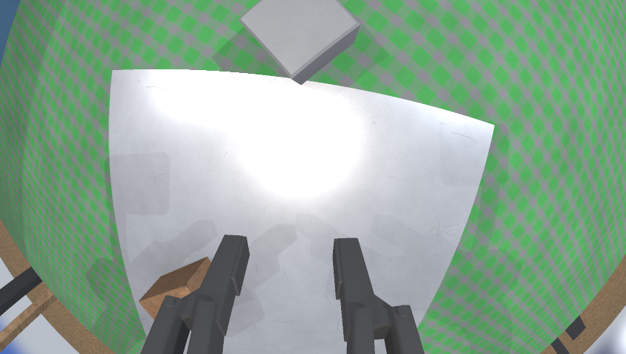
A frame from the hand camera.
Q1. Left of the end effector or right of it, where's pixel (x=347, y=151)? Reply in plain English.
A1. With respect to the fingers, pixel (x=347, y=151) is located on the right.

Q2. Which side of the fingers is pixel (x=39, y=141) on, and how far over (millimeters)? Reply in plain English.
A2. The TCP must translate sideways to align with pixel (x=39, y=141), by 298 mm to the left.

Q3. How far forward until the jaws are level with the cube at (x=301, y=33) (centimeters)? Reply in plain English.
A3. To be level with the cube at (x=301, y=33), the gripper must still advance 3.0 cm.

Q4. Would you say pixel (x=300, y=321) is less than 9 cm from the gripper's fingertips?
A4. No.

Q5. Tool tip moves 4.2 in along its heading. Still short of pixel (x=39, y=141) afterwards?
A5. No.

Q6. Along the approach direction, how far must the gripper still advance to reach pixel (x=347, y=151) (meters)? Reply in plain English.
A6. Measured along the approach axis, the fingertips are short of pixel (x=347, y=151) by 0.055 m.

